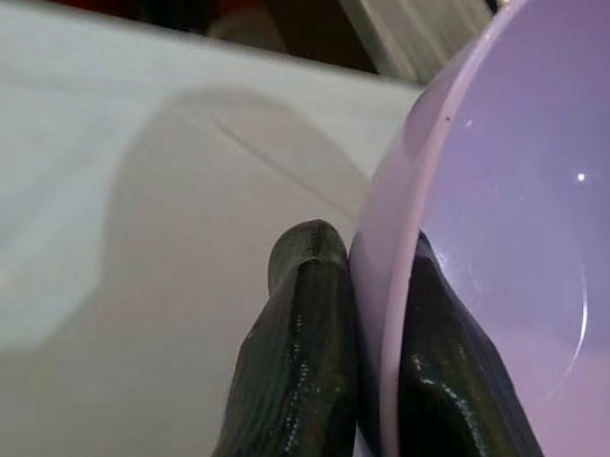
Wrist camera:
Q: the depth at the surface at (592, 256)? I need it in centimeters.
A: 14.8 cm
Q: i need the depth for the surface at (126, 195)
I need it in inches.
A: 4.9 in
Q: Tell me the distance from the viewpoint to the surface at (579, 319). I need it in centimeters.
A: 14.9 cm
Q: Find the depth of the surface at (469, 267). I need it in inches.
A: 5.1 in
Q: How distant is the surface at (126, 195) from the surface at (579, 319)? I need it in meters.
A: 0.146 m
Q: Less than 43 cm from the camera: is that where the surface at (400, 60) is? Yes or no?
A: yes
